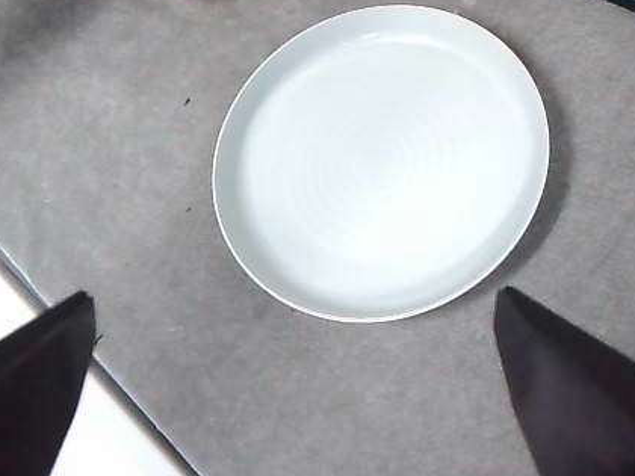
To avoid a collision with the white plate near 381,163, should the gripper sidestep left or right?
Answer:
left
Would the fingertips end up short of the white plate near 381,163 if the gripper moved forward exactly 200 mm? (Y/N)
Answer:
Y
